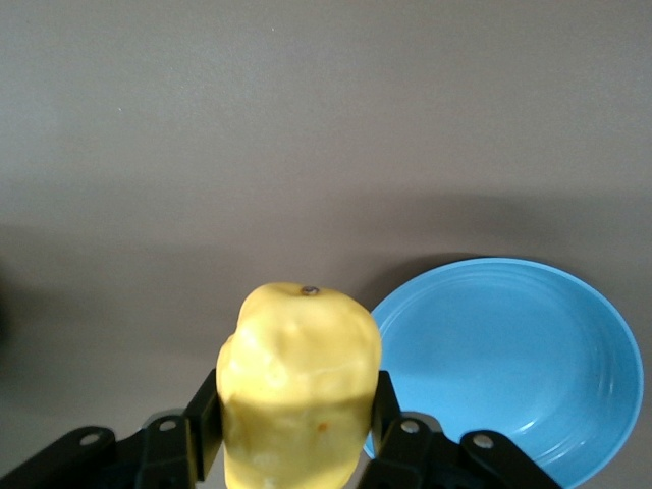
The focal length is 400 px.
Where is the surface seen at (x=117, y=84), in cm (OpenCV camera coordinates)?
(-14.7, -11.3, 27.2)

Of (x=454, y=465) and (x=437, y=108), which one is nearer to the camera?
(x=454, y=465)

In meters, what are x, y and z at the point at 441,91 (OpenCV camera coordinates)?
(0.072, -0.098, 0.249)

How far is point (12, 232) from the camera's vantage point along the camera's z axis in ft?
1.019

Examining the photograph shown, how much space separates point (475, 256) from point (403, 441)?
19.0 centimetres

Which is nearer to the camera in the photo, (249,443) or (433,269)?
(249,443)

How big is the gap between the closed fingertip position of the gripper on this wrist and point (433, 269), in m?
0.127

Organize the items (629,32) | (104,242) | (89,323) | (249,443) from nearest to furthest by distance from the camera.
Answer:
(249,443) < (629,32) < (104,242) < (89,323)

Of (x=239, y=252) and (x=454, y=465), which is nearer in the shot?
(x=454, y=465)

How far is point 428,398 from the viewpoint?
298 mm

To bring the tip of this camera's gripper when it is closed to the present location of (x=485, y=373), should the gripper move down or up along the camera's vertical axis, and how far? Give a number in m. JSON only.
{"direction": "down", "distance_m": 0.034}

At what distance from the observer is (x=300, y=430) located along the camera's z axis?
0.408 ft

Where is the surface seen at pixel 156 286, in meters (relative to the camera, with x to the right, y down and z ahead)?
(-0.135, 0.032, 0.308)

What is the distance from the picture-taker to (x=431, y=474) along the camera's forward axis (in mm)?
102

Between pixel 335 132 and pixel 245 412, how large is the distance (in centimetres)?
19.2

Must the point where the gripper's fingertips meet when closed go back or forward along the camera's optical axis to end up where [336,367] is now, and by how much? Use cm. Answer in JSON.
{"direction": "back", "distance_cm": 3.9}

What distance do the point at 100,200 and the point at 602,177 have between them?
1.150 feet

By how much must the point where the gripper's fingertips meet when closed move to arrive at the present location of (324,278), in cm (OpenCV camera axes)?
(0.8, -3.6, 12.6)

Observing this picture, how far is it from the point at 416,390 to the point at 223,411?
0.201m

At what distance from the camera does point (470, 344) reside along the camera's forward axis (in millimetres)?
284

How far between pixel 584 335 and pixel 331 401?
227 mm

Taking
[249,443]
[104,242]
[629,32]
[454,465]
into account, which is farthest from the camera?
[104,242]

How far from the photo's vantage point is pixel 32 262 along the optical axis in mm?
315

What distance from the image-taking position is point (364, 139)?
262mm

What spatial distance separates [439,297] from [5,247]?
0.342 metres

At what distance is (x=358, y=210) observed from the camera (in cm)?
27.4

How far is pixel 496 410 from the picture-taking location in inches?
11.59
